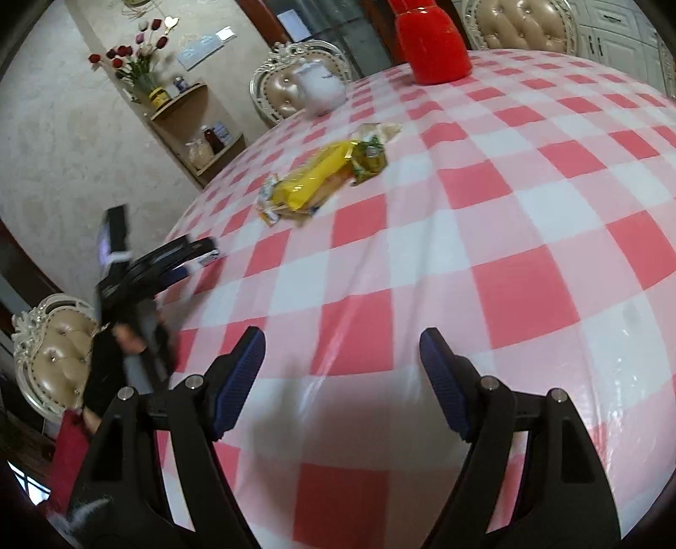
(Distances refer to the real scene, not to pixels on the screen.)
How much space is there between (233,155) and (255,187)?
94.6 cm

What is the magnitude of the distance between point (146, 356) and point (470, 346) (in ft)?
0.923

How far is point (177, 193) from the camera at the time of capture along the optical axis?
96.4cm

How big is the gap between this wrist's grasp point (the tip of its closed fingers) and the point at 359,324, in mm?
46

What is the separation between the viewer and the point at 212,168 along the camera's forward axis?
3.651 ft

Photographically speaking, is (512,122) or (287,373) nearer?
(287,373)

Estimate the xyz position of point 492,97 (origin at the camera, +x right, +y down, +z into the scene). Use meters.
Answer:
(0.235, -0.261, 0.290)

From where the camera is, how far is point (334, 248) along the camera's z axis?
9.43 inches

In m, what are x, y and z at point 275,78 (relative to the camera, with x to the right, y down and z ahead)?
(-0.358, -1.017, 1.118)

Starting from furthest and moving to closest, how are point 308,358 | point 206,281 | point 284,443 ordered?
point 206,281, point 308,358, point 284,443

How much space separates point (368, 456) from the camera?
0.112m

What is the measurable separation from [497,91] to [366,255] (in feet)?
1.224

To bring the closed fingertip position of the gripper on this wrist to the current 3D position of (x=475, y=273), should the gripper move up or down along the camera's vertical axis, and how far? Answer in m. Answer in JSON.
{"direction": "up", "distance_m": 0.032}

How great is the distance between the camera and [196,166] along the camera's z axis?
103.2cm

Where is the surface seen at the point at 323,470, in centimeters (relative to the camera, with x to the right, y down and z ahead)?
(-1.0, 11.8, 11.6)

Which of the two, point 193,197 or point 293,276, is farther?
point 193,197

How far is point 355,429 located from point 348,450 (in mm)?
14

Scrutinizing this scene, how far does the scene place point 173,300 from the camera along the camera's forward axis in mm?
361

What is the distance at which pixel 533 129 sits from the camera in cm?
20.3

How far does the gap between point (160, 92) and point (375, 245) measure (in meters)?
1.279

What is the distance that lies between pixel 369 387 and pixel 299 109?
1435mm

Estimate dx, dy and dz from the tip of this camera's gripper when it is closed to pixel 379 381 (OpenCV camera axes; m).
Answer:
(0.021, 0.031, 0.010)

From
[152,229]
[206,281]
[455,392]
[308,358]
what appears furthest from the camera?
[152,229]

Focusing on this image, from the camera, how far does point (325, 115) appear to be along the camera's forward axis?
0.606 meters

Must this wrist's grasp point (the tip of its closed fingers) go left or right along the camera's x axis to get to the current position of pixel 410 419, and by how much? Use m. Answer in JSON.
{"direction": "right", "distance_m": 0.035}

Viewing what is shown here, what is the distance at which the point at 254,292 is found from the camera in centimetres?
26.0

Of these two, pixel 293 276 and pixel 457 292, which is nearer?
pixel 457 292
